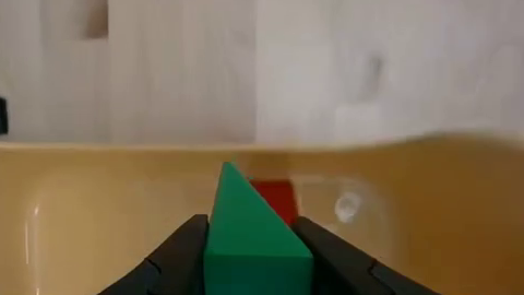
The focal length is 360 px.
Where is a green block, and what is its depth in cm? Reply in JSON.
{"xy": [259, 259], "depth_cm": 7.7}
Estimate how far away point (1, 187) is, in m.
0.204
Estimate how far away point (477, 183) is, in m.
0.131
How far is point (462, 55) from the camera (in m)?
0.206
